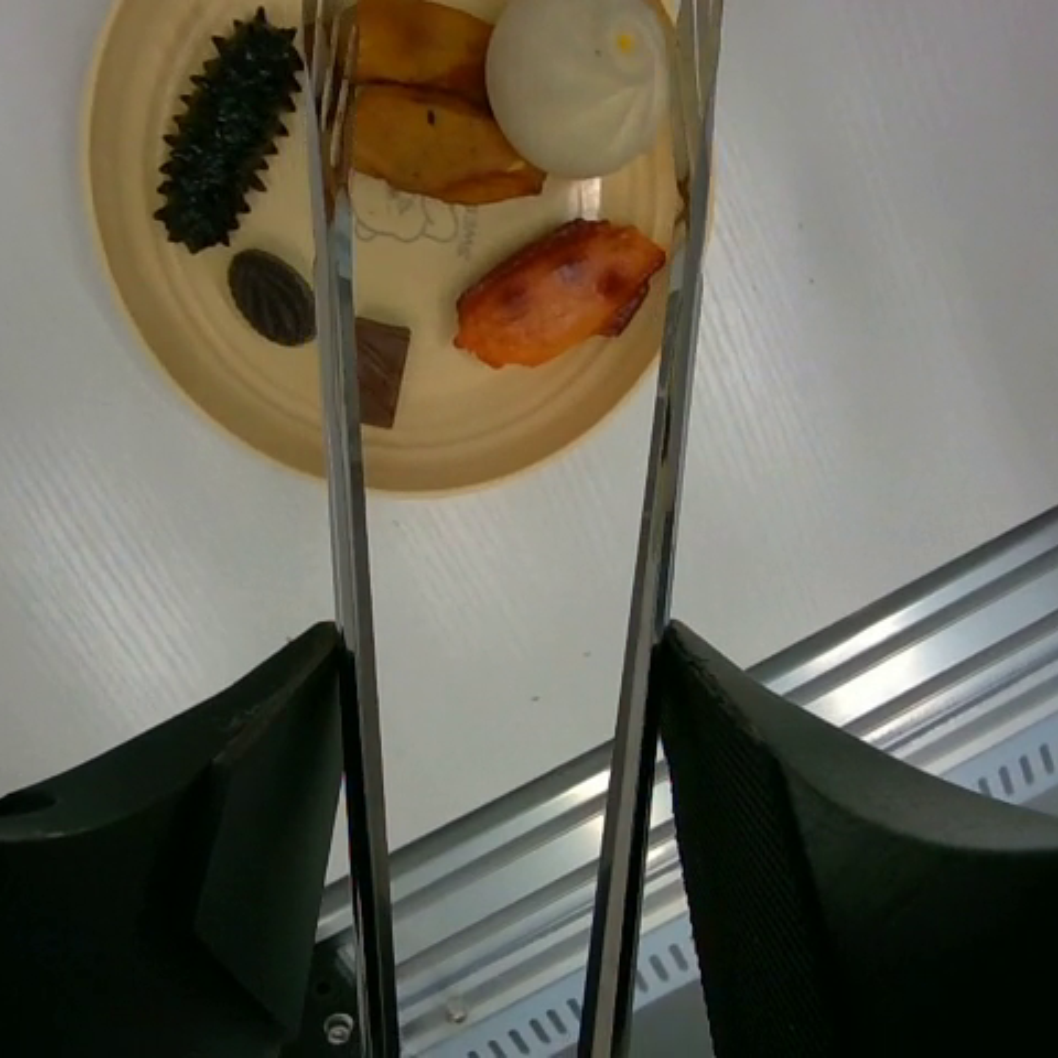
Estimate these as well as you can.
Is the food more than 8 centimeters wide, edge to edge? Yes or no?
No
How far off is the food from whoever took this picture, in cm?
28.9 centimeters
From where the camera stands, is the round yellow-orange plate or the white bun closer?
The white bun
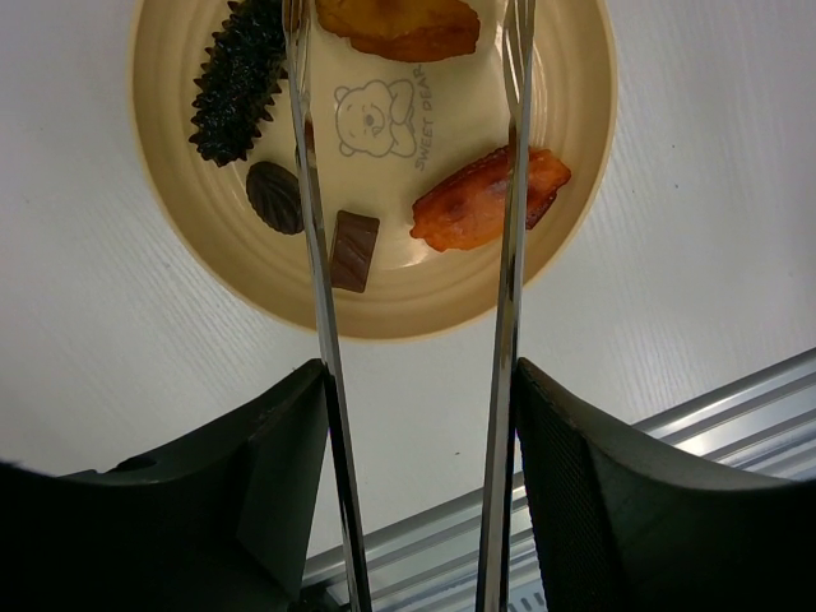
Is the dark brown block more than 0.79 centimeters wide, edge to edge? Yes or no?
Yes
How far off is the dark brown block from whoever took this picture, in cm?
23.5 centimeters
